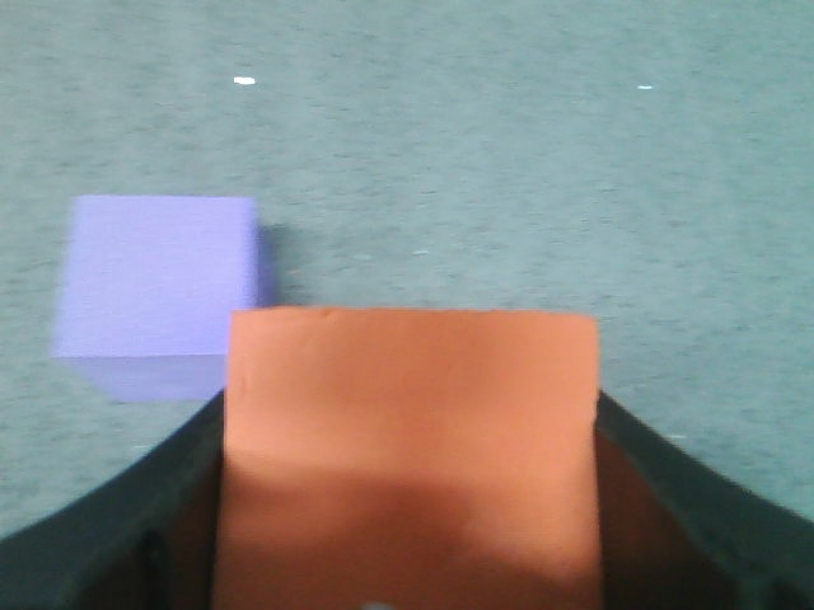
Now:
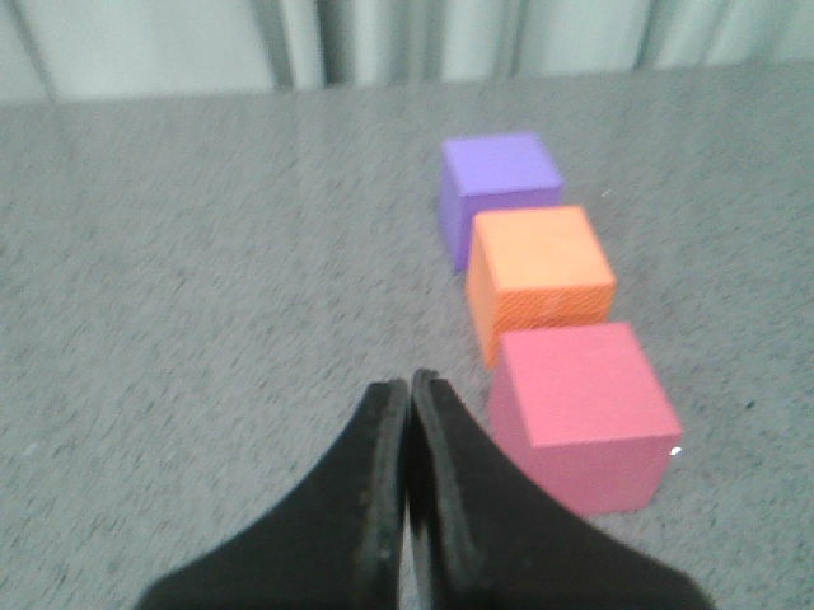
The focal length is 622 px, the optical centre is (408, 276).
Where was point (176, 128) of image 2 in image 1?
out of view
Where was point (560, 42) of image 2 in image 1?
out of view
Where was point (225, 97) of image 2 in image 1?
out of view
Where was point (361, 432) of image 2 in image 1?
on the gripper
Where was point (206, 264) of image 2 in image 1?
out of view
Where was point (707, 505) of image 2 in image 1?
out of view
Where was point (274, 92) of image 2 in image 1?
out of view
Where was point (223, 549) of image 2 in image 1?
on the gripper
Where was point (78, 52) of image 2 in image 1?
out of view
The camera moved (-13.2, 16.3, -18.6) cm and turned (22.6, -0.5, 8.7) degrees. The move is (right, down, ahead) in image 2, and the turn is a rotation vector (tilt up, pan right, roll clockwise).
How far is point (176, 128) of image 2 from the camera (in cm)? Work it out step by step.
In image 1: out of view, so can't triangulate
Depth ≈ 53.0 cm
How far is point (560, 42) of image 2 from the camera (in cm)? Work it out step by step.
In image 1: out of view, so can't triangulate
Depth ≈ 60.9 cm
